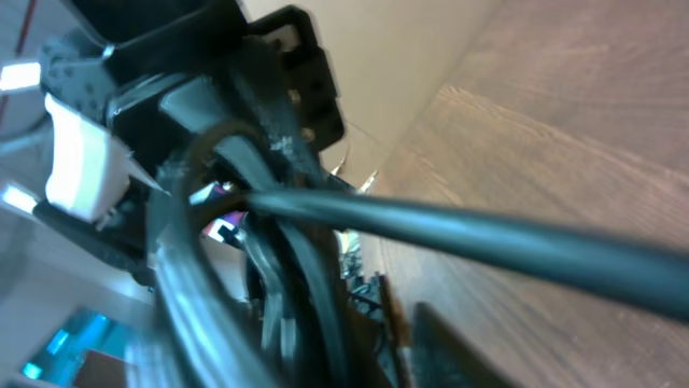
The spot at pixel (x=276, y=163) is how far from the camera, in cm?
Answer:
The depth is 11.4 cm.
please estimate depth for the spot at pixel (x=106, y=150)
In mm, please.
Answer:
Depth: 322 mm.
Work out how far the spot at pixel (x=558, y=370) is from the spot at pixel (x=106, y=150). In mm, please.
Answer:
That's roughly 451 mm.
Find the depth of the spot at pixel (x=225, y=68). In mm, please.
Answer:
The spot at pixel (x=225, y=68) sits about 138 mm away.
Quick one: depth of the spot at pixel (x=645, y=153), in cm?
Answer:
I'd say 33.6 cm.
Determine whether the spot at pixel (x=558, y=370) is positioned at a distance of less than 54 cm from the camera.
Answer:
yep
